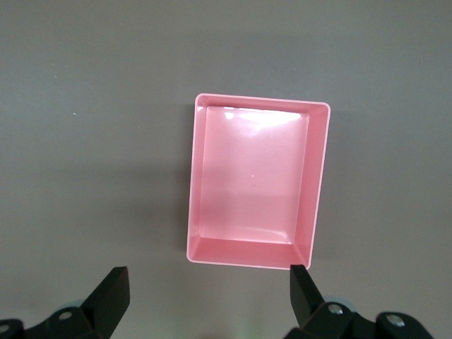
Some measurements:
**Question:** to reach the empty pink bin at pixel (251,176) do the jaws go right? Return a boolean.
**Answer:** True

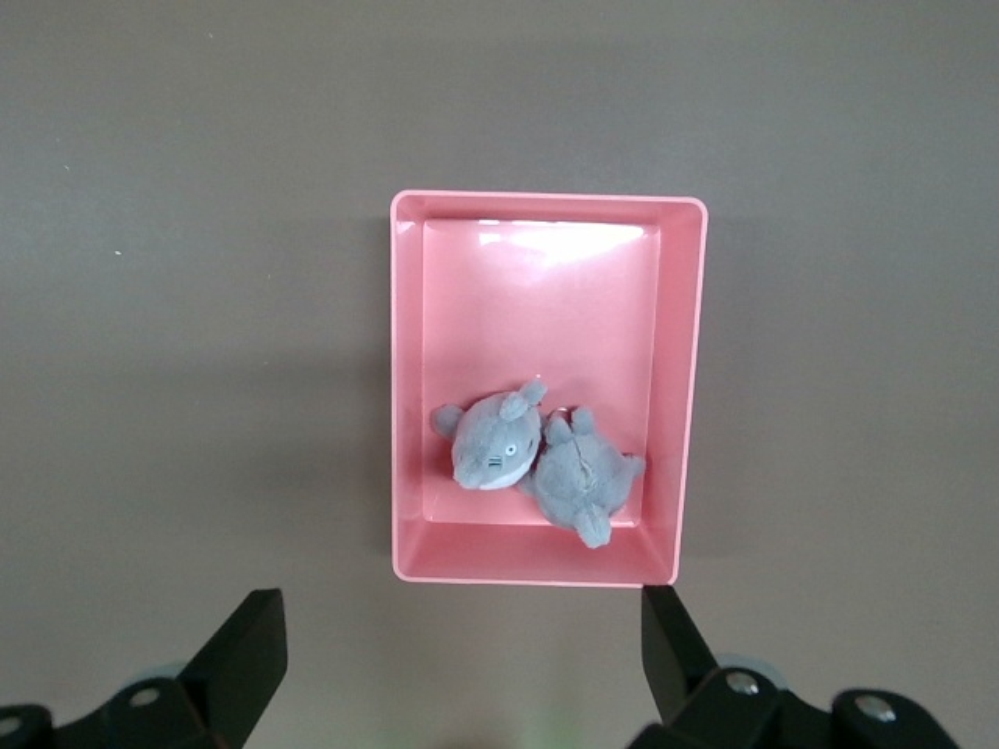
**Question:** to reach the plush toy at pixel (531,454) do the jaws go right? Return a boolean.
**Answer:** True

